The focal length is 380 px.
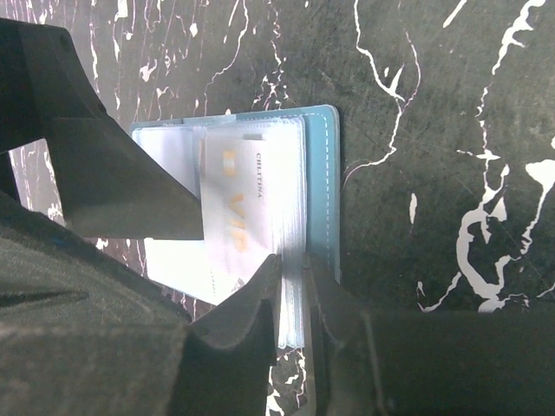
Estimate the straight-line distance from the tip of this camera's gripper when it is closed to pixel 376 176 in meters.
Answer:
0.05

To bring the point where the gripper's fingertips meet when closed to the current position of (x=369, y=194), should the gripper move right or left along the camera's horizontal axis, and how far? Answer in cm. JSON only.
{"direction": "right", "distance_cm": 3.4}

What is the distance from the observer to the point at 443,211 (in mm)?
117

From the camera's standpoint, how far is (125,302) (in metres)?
0.11

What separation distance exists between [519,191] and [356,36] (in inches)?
2.87

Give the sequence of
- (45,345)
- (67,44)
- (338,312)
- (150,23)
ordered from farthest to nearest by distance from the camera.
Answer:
(150,23)
(67,44)
(338,312)
(45,345)

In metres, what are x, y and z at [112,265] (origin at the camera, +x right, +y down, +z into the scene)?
(-0.048, 0.017, 0.112)

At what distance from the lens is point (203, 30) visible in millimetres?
186

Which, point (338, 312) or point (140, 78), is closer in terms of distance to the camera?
point (338, 312)

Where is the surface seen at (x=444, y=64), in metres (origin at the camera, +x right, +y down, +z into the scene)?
(0.050, -0.043, 0.109)

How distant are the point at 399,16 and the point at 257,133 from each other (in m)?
0.06

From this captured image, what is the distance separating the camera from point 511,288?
0.349 ft

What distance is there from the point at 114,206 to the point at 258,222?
80mm

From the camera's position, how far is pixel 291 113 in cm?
15.2

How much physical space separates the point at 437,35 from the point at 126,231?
0.538 feet

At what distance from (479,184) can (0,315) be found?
13.9 cm

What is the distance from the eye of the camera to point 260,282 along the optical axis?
108 mm

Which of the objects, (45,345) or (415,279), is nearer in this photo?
(45,345)

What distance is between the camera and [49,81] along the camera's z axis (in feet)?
0.55

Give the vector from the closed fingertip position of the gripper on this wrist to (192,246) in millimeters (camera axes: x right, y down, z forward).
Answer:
(-46, 2, 59)

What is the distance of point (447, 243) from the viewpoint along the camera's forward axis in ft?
0.39

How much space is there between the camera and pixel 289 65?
152 mm

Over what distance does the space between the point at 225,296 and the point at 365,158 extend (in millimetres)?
101

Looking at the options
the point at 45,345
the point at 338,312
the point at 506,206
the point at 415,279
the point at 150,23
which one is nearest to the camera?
the point at 45,345

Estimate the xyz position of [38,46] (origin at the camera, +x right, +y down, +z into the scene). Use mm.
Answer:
(-101, -68, 163)

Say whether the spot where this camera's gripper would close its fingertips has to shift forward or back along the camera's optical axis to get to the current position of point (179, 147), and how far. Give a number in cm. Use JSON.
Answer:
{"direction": "forward", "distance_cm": 5.3}
